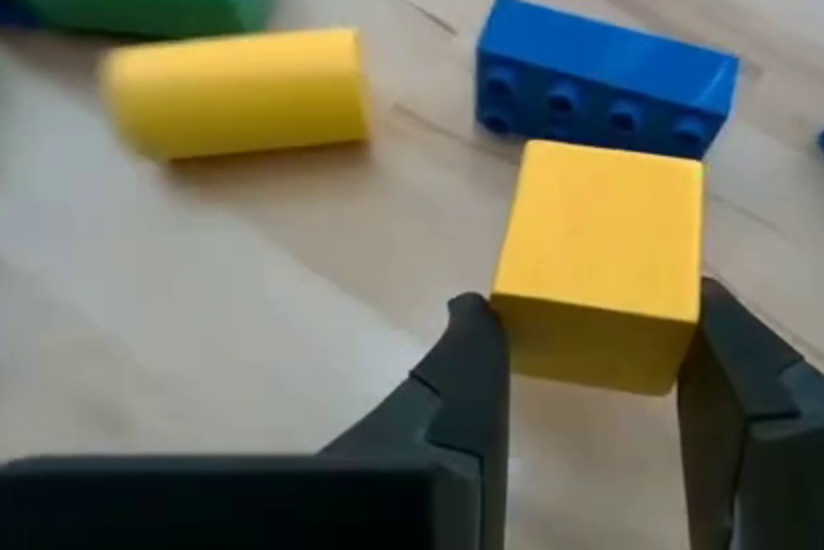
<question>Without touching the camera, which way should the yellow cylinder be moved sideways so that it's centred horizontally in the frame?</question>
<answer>right</answer>
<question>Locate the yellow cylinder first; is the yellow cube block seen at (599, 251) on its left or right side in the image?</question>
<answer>right</answer>
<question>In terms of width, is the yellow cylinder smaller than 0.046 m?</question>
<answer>yes</answer>
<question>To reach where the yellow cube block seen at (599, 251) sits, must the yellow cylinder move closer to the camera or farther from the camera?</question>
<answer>closer</answer>
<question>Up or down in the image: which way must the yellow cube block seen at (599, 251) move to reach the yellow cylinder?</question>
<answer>up</answer>
